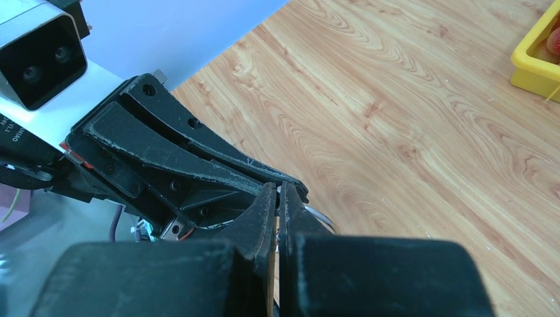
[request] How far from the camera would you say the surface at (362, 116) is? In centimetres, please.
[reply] About 44.6 centimetres from the camera.
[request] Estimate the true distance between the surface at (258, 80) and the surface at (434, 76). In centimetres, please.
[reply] Looks like 29.9 centimetres.
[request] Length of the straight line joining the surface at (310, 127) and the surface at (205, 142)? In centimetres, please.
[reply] That's roughly 31.4 centimetres.
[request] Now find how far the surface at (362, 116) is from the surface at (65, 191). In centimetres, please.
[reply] Just about 38.9 centimetres.
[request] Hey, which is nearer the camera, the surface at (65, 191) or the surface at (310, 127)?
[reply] The surface at (65, 191) is the nearer one.
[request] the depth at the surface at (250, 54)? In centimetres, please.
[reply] That's 57.4 centimetres.
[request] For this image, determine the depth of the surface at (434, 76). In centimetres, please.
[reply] 43.6 centimetres, roughly.
